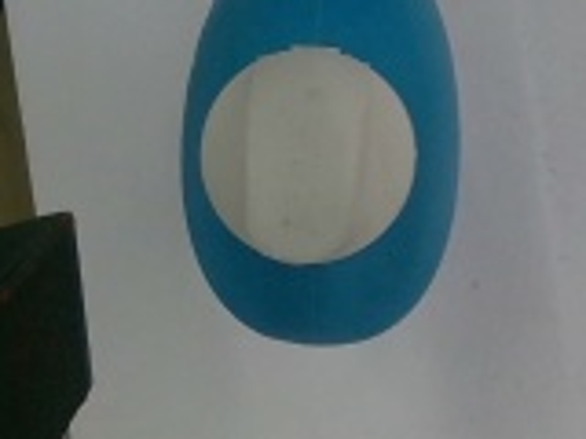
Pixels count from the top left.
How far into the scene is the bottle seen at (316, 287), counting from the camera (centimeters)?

14.3 centimeters.

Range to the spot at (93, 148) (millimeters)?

320 millimeters.

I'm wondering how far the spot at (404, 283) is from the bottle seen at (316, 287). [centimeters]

1.7 centimeters.

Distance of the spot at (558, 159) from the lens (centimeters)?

30.2 centimeters.

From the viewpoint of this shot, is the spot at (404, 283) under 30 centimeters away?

Yes.

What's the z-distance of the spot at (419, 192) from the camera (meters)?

0.140 meters.

